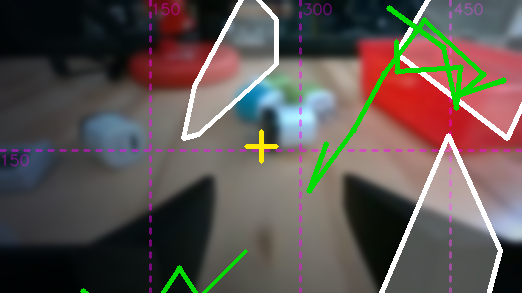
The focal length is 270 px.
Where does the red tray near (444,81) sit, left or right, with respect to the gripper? Right.
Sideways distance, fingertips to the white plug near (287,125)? 0.009m to the right.
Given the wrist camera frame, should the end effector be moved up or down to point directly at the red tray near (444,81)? Up.
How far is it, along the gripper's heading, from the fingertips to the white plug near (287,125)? About 0.085m.
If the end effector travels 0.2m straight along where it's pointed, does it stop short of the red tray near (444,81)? No.
